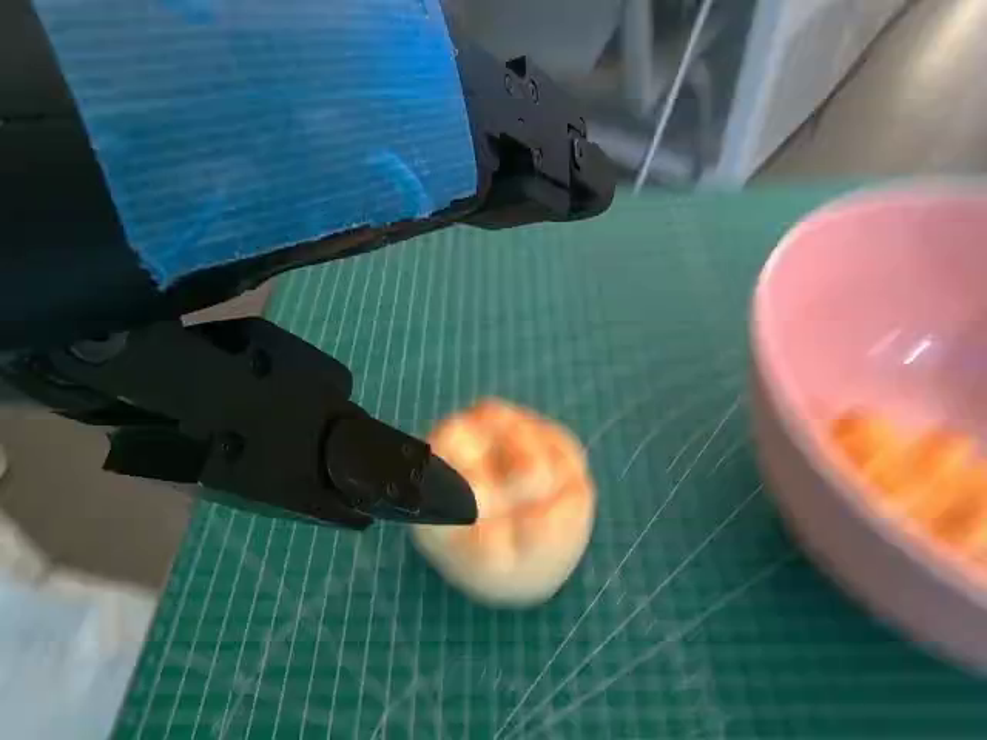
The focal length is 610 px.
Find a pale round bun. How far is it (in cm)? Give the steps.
Location: (522, 463)
Edges: (490, 604), (523, 409)
Size in the image = √((523 - 490)² + (604 - 409)²) = 198 px
Real size ≈ 7.4 cm
Distance from the camera = focal length × real size / size in the image = 610 × 7.4 / 198 = 22.8 cm
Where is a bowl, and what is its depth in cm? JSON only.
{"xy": [869, 312], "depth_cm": 27.4}
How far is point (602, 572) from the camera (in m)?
0.25
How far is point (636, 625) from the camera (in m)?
0.23
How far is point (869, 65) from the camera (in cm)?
176.6
